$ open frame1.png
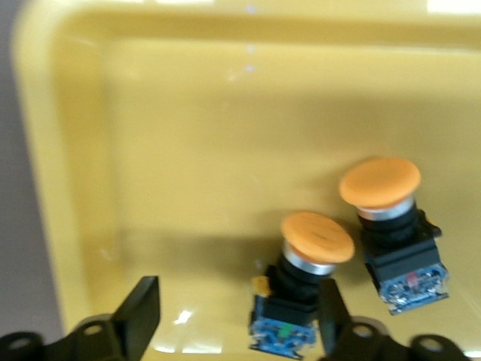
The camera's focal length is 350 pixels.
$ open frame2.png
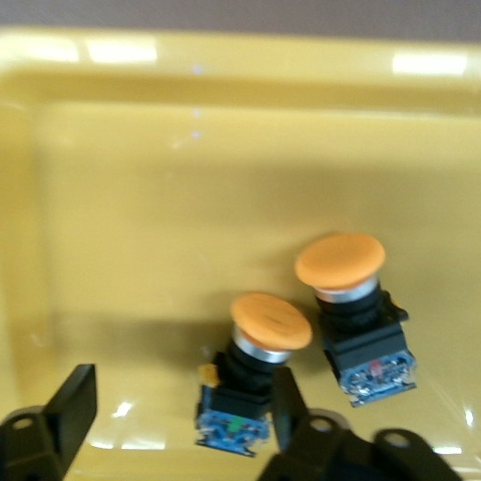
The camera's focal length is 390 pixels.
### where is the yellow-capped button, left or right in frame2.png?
right

